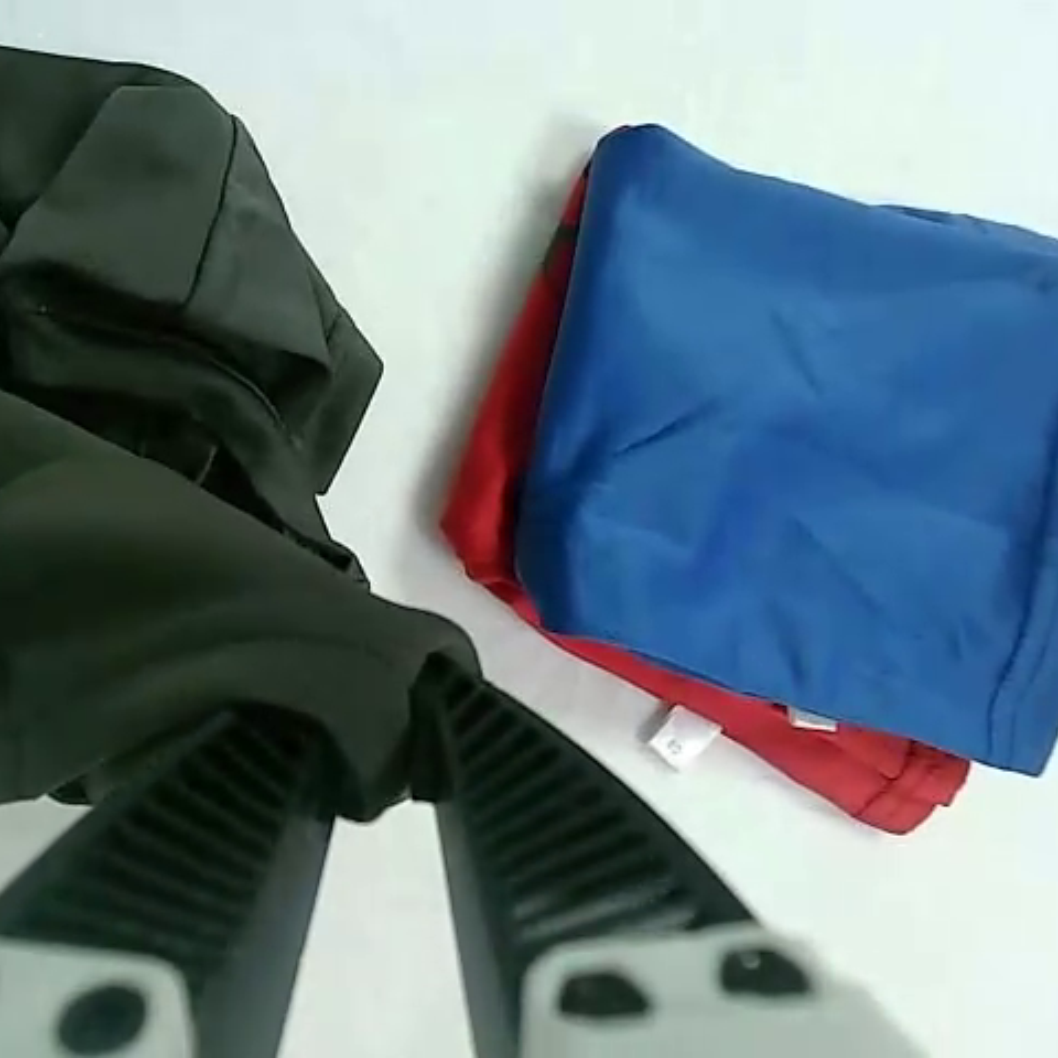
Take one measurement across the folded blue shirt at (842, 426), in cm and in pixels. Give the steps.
True span ≈ 13.7 cm
Endpoints: (767, 697), (902, 211)
Span in the image = √((902 − 767)² + (697 − 211)²) = 504 px
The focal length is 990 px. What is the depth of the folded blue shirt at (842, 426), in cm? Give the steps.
Distance = focal length × true span ÷ span in the image = 990 × 13.7 ÷ 504 = 26.9 cm
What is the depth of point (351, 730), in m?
0.12
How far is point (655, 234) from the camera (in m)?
0.26
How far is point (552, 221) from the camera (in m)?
0.29
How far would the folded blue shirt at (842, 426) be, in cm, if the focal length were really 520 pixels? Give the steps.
Distance = focal length × true span ÷ span in the image = 520 × 13.7 ÷ 504 = 14.1 cm
